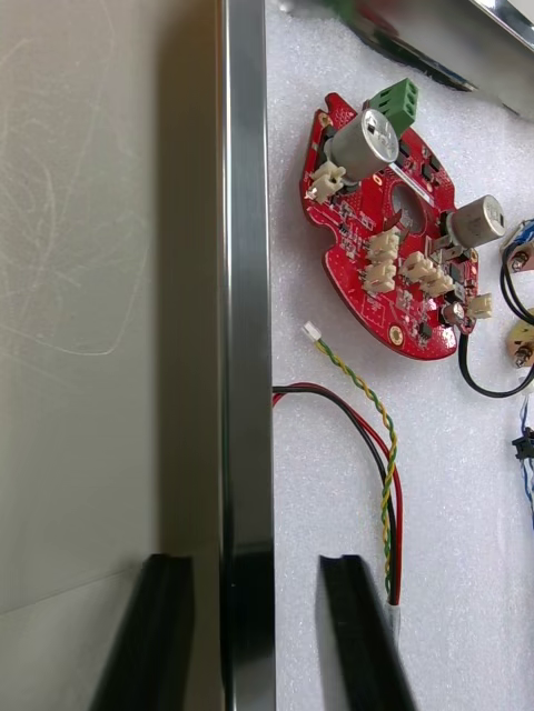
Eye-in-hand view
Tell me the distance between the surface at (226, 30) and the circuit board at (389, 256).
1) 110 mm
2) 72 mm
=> 2)
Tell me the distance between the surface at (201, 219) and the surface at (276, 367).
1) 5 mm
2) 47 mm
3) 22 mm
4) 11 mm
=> 2)
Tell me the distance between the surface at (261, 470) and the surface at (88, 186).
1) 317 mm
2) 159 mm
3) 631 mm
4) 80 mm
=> 4)
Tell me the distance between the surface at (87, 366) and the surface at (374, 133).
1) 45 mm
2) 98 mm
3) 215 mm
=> 2)
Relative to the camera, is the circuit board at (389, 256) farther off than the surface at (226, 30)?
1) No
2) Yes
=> 2)
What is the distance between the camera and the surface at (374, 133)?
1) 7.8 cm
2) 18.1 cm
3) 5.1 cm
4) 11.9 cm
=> 4)
